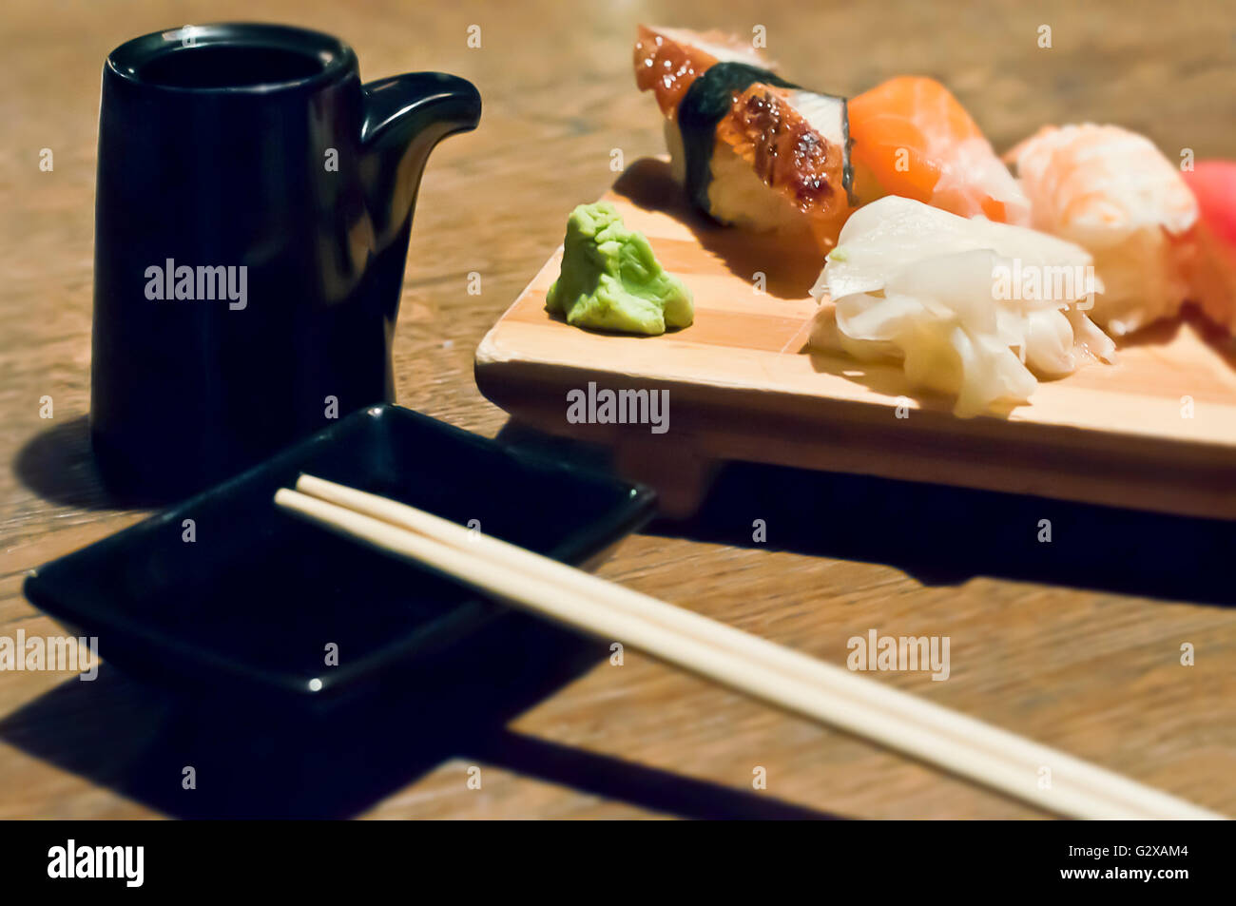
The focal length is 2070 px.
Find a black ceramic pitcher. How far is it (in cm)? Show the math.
Location: (250, 243)
Opposite edges: (164, 496), (317, 32)
Apparent size = √((317 − 164)² + (496 − 32)²) = 489 px
True size ≈ 9.4 cm
Distance = focal length × true size / apparent size = 2070 × 9.4 / 489 = 39.8 cm
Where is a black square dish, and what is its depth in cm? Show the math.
Location: (317, 573)
Opposite edges: (65, 623), (643, 490)
Apparent size = √((643 − 65)² + (623 − 490)²) = 593 px
True size ≈ 10.6 cm
Distance = focal length × true size / apparent size = 2070 × 10.6 / 593 = 37.0 cm
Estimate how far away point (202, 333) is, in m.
0.394
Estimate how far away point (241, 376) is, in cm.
39.9
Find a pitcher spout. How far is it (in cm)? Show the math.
Location: (408, 140)
Opposite edges: (377, 246), (437, 73)
Apparent size = √((437 − 377)² + (246 − 73)²) = 183 px
True size ≈ 3.7 cm
Distance = focal length × true size / apparent size = 2070 × 3.7 / 183 = 41.9 cm
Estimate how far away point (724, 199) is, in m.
0.469
